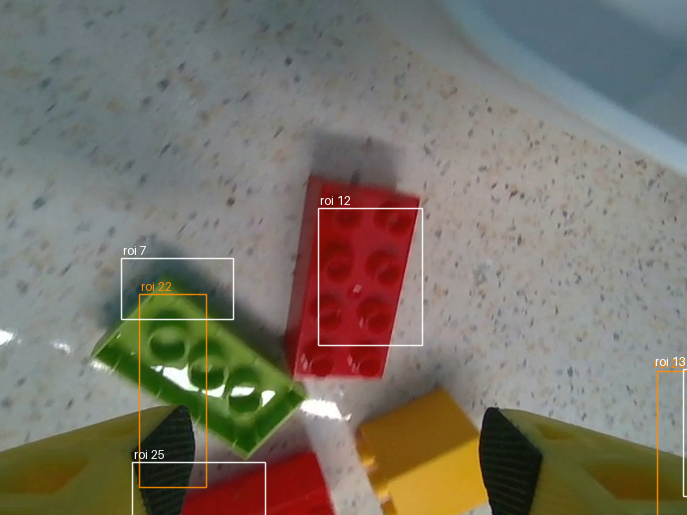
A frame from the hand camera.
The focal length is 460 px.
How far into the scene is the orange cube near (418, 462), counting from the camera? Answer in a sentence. I'd say 0.160 meters.
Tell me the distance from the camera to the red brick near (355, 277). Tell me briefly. 0.142 meters.
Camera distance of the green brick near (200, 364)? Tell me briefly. Depth: 0.148 meters.
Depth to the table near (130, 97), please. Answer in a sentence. It's 0.128 meters away.
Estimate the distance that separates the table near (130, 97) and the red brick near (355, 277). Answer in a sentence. That's roughly 0.083 meters.
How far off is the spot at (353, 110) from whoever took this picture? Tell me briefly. Approximately 0.146 meters.
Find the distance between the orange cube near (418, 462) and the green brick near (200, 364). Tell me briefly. Close to 0.082 meters.
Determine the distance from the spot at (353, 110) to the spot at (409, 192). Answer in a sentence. It comes to 0.034 meters.
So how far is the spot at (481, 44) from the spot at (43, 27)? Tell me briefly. roughly 0.111 meters
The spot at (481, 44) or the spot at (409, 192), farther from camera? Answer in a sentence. That's the spot at (409, 192).
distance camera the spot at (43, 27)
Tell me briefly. Roughly 0.117 meters from the viewpoint.
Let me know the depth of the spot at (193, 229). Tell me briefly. Somewhere near 0.143 meters.
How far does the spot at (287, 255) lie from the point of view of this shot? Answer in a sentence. Its depth is about 0.155 meters.
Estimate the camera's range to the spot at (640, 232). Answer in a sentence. The depth is 0.194 meters.
